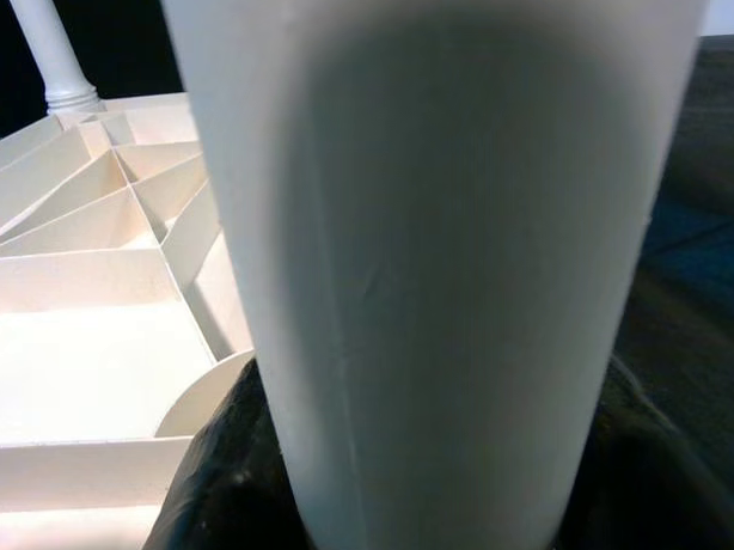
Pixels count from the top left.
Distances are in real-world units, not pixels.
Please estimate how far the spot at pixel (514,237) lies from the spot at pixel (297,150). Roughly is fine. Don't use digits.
Two centimetres.
